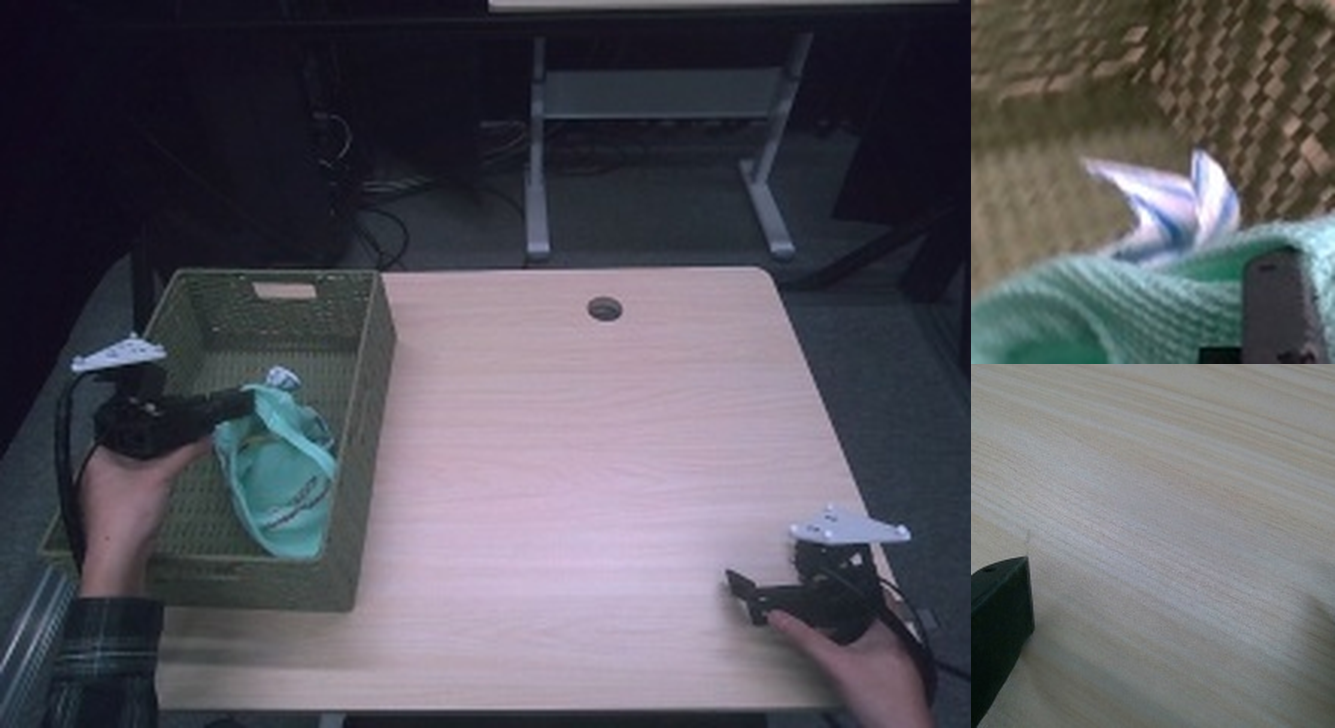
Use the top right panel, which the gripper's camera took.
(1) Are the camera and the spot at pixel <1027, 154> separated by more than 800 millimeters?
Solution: no
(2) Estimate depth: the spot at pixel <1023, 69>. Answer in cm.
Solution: 34.3
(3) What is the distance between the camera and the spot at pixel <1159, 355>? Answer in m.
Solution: 0.132
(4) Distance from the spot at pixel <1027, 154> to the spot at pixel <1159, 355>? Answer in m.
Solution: 0.205
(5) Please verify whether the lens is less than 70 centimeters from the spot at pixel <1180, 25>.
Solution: yes
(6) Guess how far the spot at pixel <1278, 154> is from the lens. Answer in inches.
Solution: 10.8
